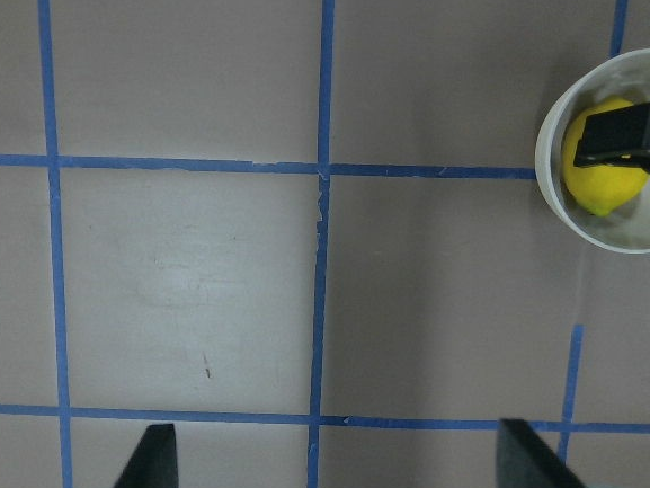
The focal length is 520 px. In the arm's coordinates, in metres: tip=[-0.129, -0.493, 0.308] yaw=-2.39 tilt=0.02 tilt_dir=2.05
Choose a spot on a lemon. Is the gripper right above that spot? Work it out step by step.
Lemon: pixel (600, 188)
Where the gripper would land: (310, 262)
Offset right in the picture ≈ 0.225 m
Offset up in the picture ≈ 0.062 m
Picture right, in the arm's axes = (cos(yaw), sin(yaw)) = (cos(-2.39), sin(-2.39)) = (-0.731, -0.683)
Picture up, in the arm's axes = (-sin(yaw), cos(yaw)) = (0.683, -0.731)
Move = offset right · picture right + offset up · picture up = 0.225 · (-0.731, -0.683) + 0.062 · (0.683, -0.731) = (-0.122, -0.199) m
Goal = tip + move = (-0.129, -0.493) + (-0.122, -0.199) = (-0.251, -0.692) m
Distance to move = √((-0.122)² + (-0.199)²) = 0.233 m
Lined up (within 0.02 m)? 0.233 ≥ 0.02, so no
